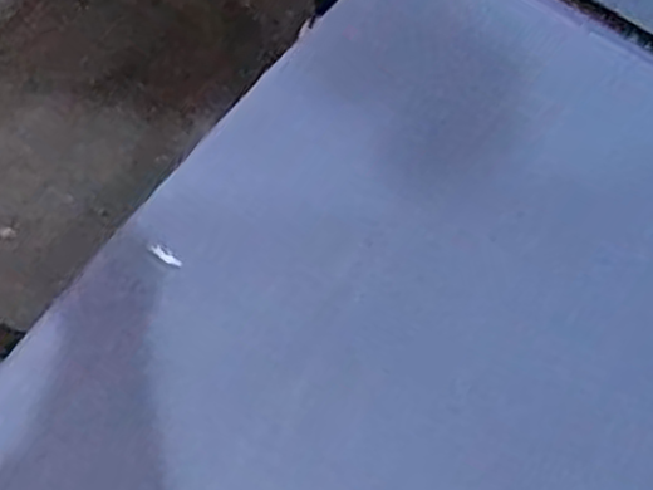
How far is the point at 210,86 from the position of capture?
1.444m

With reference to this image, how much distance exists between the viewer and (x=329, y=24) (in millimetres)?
563

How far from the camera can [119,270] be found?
51.8 centimetres

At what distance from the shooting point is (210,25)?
4.810 feet

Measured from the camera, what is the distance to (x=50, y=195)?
131.5 centimetres

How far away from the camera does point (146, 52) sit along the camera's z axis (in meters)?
1.511

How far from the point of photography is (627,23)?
586 mm

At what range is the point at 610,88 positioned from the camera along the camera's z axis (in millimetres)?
554

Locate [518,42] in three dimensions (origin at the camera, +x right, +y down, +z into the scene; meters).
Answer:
(0.113, -0.121, 0.575)

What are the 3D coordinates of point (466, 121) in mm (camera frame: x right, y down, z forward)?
(80, -71, 555)

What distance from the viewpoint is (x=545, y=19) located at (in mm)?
584

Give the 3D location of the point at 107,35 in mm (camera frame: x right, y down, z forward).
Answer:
(-351, -335, 1522)
